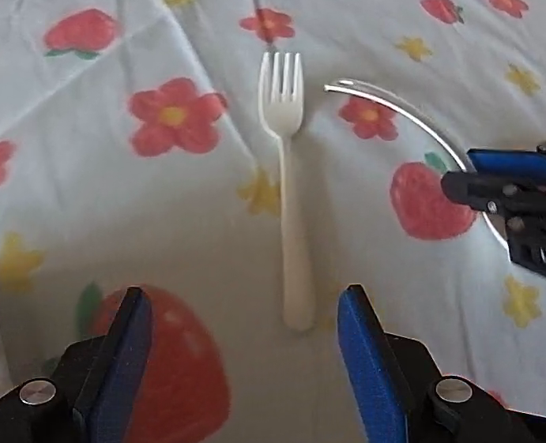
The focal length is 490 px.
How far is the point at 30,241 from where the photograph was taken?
21.2cm

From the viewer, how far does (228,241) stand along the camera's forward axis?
225mm

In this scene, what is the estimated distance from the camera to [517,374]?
0.675ft

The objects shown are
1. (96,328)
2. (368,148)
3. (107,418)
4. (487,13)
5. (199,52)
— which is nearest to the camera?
(107,418)

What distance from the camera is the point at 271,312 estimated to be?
21.1 cm

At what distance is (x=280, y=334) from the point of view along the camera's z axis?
0.21 m

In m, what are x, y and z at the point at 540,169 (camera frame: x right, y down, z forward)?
(0.133, -0.023, 0.214)

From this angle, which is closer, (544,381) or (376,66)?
(544,381)

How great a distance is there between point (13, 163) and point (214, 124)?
11.1 cm

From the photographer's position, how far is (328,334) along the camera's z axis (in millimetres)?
208

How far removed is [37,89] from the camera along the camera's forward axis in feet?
0.84

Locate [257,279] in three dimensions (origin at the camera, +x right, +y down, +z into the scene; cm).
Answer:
(-0.7, 2.6, 21.7)

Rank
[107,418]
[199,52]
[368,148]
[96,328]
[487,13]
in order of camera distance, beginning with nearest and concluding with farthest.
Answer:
[107,418], [96,328], [368,148], [199,52], [487,13]

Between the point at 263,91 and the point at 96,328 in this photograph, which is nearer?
the point at 96,328

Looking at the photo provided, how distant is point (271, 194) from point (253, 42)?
11.2cm

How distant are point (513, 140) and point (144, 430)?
0.851 feet

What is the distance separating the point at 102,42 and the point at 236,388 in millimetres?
222

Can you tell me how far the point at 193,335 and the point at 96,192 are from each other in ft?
0.28

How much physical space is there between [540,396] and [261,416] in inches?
5.32

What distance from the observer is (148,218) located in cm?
22.5

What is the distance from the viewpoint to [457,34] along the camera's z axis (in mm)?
320

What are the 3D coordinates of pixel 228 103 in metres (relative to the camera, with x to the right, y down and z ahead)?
(-0.024, -0.066, 0.264)
